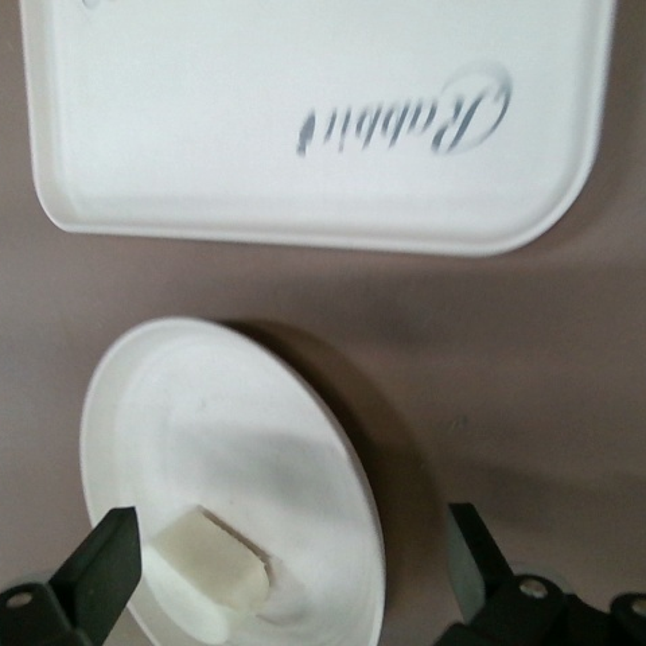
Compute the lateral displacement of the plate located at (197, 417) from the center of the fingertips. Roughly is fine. 6 centimetres to the left
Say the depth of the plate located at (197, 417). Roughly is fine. 28 centimetres
